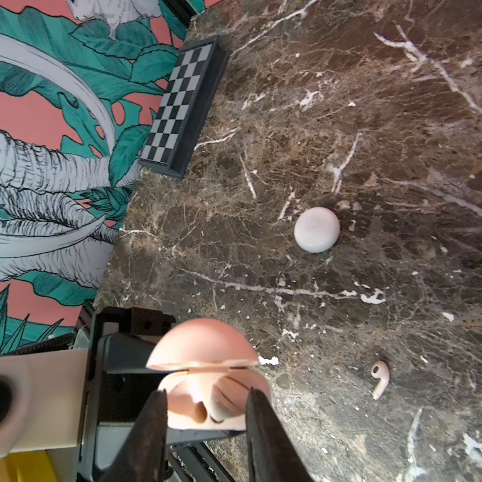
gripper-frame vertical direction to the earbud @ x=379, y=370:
down
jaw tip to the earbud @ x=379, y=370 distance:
22.5 cm
